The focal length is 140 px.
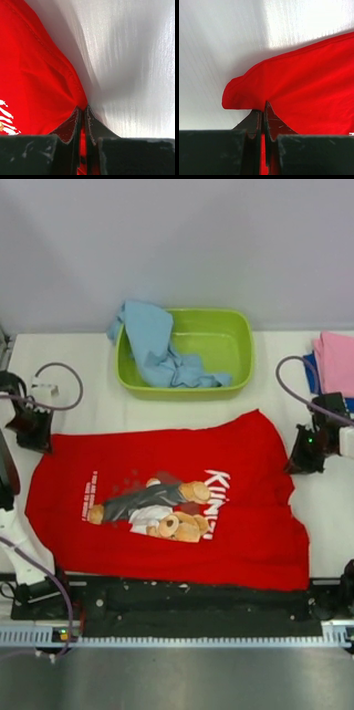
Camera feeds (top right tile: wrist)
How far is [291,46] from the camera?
4.84 inches

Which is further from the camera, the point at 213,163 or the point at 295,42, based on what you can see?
the point at 295,42

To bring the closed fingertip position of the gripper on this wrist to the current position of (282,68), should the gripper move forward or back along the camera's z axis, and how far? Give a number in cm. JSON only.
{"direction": "back", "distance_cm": 2.4}

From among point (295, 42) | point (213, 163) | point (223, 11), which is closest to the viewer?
point (213, 163)

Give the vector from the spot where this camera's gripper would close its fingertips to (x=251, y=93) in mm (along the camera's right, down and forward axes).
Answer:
(-11, -14, -18)

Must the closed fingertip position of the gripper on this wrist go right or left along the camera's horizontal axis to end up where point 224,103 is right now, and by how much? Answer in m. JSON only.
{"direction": "left", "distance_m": 0.038}

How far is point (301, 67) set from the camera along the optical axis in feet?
0.422

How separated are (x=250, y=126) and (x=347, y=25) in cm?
11.5

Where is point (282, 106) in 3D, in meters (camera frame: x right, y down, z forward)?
(0.017, 0.020, 0.149)

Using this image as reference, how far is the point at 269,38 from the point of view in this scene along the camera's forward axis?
11.6cm

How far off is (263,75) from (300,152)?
0.318 ft

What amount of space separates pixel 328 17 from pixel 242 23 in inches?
2.73

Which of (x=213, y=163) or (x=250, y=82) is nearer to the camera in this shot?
(x=213, y=163)

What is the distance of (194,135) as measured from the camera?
33 millimetres

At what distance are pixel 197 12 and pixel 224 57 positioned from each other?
0.037 m

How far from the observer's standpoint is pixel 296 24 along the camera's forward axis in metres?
0.115

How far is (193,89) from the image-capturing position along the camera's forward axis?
0.422 feet

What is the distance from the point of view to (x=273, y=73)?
0.413ft

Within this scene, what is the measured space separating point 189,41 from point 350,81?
0.510 ft

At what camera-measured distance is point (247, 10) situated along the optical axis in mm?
103

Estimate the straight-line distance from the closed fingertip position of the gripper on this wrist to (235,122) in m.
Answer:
0.038

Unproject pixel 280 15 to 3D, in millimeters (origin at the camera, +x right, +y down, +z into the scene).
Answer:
(11, -55, 109)

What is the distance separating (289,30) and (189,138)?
0.108 meters

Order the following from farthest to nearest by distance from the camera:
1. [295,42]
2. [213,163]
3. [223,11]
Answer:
[295,42] → [223,11] → [213,163]

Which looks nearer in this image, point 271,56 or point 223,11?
point 223,11

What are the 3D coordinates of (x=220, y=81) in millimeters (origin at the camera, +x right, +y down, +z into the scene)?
(-42, -6, 129)

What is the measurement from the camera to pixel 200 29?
105mm
